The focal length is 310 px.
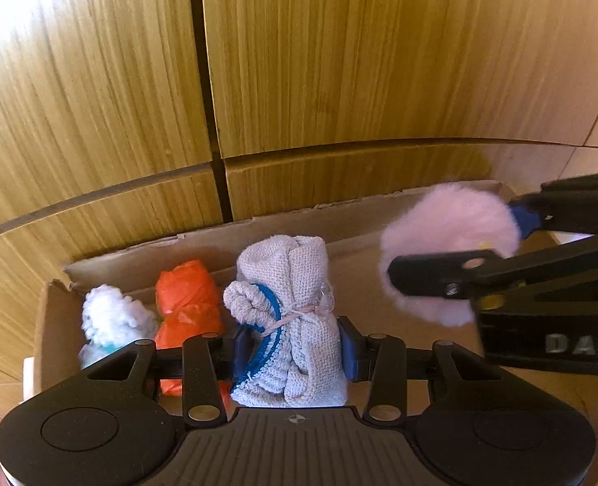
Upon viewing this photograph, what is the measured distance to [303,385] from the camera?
0.118m

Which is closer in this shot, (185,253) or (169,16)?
(169,16)

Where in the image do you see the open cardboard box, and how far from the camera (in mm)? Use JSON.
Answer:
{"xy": [338, 224], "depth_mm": 223}

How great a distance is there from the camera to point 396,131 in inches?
7.08

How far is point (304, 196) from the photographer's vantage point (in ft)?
0.650

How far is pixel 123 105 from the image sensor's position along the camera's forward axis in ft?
0.360

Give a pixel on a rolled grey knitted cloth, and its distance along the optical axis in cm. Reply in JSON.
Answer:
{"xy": [287, 319], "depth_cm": 12.3}

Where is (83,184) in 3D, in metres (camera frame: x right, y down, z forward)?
(-0.112, -0.031, 0.128)

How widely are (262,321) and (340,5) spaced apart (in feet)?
0.477

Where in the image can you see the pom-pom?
(447,222)

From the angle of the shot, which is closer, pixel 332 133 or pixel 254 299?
pixel 254 299

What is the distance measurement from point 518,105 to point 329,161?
0.184 metres

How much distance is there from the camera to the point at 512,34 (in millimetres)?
134

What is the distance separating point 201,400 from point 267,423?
18mm

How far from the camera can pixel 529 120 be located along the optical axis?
212 mm

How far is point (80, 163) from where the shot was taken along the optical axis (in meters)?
0.119

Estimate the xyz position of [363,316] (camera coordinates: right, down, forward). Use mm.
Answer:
(45, 51, 205)

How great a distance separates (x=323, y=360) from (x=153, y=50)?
0.147 m

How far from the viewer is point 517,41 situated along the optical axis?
138 millimetres

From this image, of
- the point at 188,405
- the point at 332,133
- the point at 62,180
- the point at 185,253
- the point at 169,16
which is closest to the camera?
the point at 188,405
